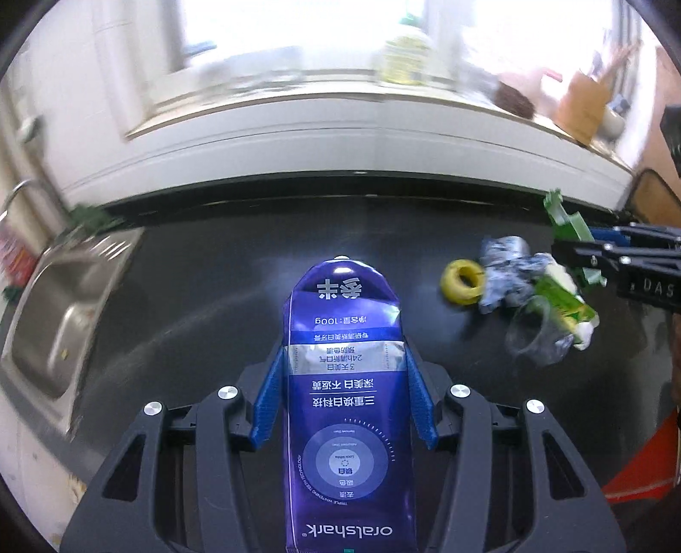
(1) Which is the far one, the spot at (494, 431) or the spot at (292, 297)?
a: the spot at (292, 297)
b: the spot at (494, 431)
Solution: a
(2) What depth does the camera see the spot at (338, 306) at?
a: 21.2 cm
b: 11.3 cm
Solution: b
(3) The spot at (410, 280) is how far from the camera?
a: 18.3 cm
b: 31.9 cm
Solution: b
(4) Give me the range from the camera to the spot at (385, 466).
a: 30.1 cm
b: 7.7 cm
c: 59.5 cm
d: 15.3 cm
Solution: b
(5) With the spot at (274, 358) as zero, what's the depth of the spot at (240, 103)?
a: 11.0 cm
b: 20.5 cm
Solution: b
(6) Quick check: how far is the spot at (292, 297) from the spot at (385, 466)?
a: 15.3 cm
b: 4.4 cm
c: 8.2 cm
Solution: c
